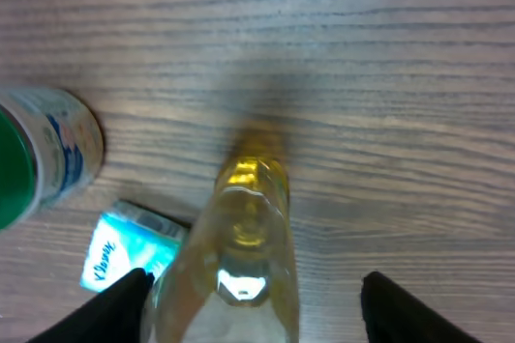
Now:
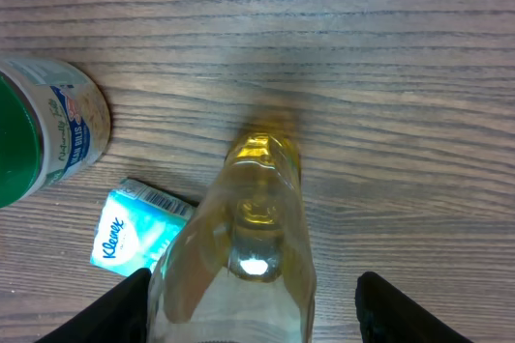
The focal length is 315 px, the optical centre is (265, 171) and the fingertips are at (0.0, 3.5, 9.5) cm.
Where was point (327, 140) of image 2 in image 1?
[314, 162]
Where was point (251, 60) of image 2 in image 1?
[239, 87]
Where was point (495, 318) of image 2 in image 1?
[481, 333]
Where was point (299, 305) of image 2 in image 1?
[284, 329]
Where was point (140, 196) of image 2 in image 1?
[132, 219]
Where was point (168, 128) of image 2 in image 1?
[160, 151]
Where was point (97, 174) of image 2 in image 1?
[89, 196]
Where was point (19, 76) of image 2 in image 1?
[16, 107]
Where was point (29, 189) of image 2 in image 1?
[22, 216]
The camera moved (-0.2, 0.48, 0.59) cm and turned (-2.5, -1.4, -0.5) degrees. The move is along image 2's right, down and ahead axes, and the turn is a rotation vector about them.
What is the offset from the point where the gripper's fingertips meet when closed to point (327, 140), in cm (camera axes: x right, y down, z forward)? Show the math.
In image 1: (314, 162)
Lens distortion: small
With the camera's turn undone = (314, 162) rotated by (2.5, 1.4, 0.5) degrees = (322, 149)
Parallax in y = 149 - 140 = 9 px, too small to triangulate
Depth by eye ≈ 18.6 cm
Right of the camera = (x - centre x) * depth / focal length = (327 - 265) * 18.6 / 315 = 3.7 cm
Down from the camera = (y - centre y) * depth / focal length = (140 - 171) * 18.6 / 315 = -1.8 cm
Offset = (right, down, depth) - fingertips = (3.7, -1.8, 18.6) - (0.0, 3.5, 9.5) = (3.7, -5.3, 9.1) cm
If I closed now, would that point be between the fingertips? no
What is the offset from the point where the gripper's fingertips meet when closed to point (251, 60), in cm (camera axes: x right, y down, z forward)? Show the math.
In image 1: (239, 87)
Lens distortion: small
With the camera's turn undone = (239, 87) rotated by (2.5, 1.4, 0.5) degrees = (247, 72)
Parallax in y = 72 - 60 = 12 px
Pixels from centre = 72 - 171 = -99 px
Depth = (focal length * move down - pixels from centre * move ahead) / parallax = (315 * 0.48 - (-99) * 0.59) / 12 = (151.2 - (-58.41)) / 12 = 209.61 / 12 = 17.5 cm
Right of the camera = (x - centre x) * depth / focal length = (251 - 265) * 17.5 / 315 = -0.8 cm
Down from the camera = (y - centre y) * depth / focal length = (60 - 171) * 17.5 / 315 = -6.2 cm
Offset = (right, down, depth) - fingertips = (-0.8, -6.2, 17.5) - (0.0, 3.5, 9.5) = (-0.8, -9.7, 8.0) cm
If I closed now, would that point be between the fingertips? no
